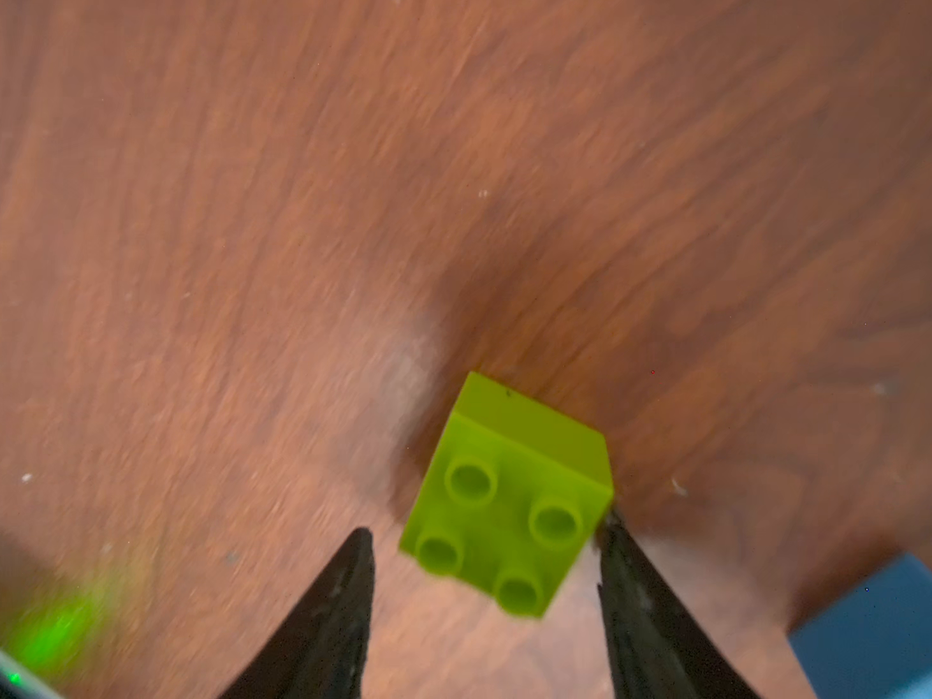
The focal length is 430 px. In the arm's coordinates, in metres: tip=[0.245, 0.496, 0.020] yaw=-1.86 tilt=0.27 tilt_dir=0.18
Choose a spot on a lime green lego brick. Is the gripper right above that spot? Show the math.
Lime green lego brick: pixel (518, 485)
Going straight down, the gripper lands at: (501, 555)
Error right in the picture: about 0.005 m
Error up in the picture: about 0.026 m
Picture right, in the arm's axes = (cos(yaw), sin(yaw)) = (cos(-1.86), sin(-1.86)) = (-0.285, -0.958)
Picture up, in the arm's axes = (-sin(yaw), cos(yaw)) = (0.958, -0.285)
Move = error right * picture right + error up * picture up = 0.005 * (-0.285, -0.958) + 0.026 * (0.958, -0.285) = (0.023, -0.012) m
Target = tip + move = (0.245, 0.496) + (0.023, -0.012) = (0.268, 0.484) m
Length of the move = sqrt(0.023^2 + (-0.012)^2) = 0.026 m
Lined up (within 0.02 m)? 0.026 >= 0.02, so no
